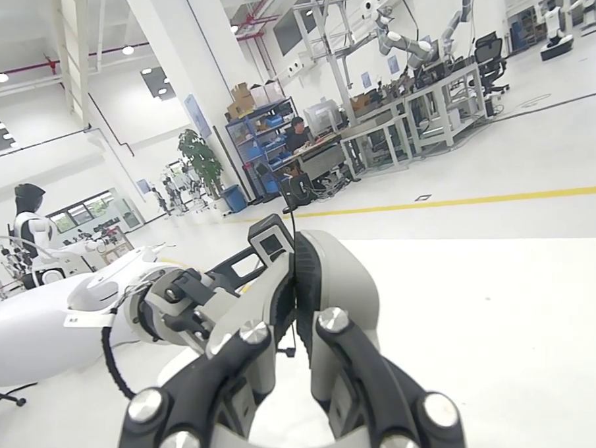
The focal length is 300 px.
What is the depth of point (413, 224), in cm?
233.2
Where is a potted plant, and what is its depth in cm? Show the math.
Location: (192, 145)
Edges: (183, 132), (222, 188)
Span in the image = √((222 - 183)² + (188 - 132)²) = 68 px
Actual span ≈ 132.0 cm
Depth = focal length × actual span / span in the image = 300 × 132.0 / 68 = 582.4 cm
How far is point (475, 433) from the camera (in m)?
0.289
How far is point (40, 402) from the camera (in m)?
2.274
